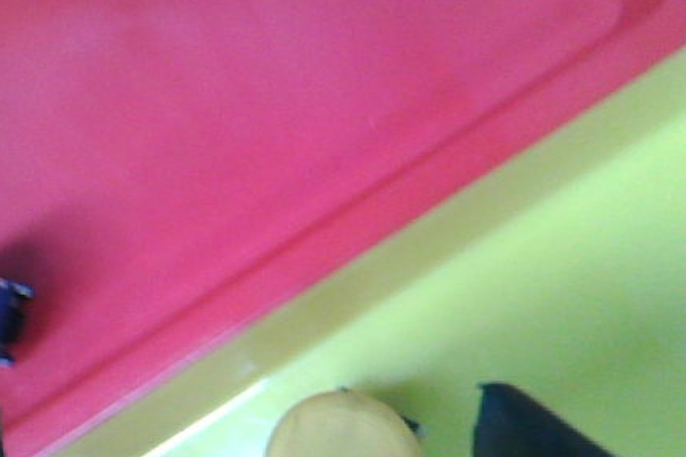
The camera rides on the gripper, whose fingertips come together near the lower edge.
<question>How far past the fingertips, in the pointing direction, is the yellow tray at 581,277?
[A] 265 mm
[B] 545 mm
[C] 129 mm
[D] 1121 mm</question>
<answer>[C] 129 mm</answer>
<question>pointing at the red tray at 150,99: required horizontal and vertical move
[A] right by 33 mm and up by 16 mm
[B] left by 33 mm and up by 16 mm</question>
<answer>[B] left by 33 mm and up by 16 mm</answer>
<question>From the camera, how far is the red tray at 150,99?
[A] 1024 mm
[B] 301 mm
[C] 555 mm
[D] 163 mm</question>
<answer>[B] 301 mm</answer>
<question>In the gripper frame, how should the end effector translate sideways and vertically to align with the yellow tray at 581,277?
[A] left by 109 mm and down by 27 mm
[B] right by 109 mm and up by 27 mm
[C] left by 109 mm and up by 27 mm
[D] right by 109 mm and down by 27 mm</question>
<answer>[D] right by 109 mm and down by 27 mm</answer>
